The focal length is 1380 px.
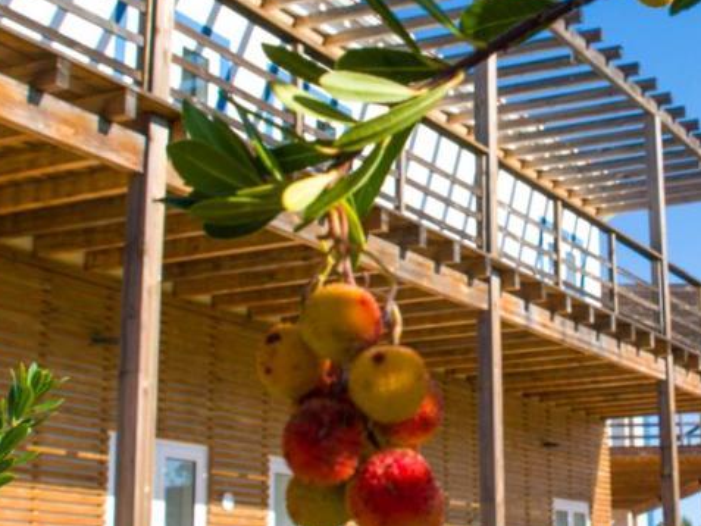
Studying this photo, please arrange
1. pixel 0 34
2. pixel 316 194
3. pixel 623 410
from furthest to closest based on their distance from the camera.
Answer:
pixel 623 410 > pixel 0 34 > pixel 316 194

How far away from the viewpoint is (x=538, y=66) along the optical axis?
12.8 metres

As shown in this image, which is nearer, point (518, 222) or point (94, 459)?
point (94, 459)

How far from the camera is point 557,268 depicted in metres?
12.1

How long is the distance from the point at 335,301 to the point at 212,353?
1116 centimetres

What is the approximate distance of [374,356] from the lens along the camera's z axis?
72 centimetres

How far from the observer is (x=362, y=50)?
0.88 m

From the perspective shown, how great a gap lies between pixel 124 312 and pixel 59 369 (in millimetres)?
2882

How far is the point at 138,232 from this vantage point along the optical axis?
7671mm

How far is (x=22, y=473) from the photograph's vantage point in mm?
9616

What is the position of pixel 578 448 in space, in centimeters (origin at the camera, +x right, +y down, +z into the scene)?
(297, 242, 1796)

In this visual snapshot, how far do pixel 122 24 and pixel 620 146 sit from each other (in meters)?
6.30

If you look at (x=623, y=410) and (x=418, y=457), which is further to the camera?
(x=623, y=410)

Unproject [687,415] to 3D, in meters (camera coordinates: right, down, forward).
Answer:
(4.63, 2.11, 18.80)

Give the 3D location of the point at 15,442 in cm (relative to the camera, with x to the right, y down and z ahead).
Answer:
(-50, 27, 220)

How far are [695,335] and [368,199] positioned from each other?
1674cm

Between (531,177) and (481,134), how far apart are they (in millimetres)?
5387

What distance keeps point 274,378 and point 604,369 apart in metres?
14.2

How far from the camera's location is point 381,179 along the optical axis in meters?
0.80

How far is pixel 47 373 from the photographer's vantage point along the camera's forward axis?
2326 millimetres

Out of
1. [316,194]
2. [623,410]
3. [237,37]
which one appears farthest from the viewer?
[623,410]

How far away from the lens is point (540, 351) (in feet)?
44.7
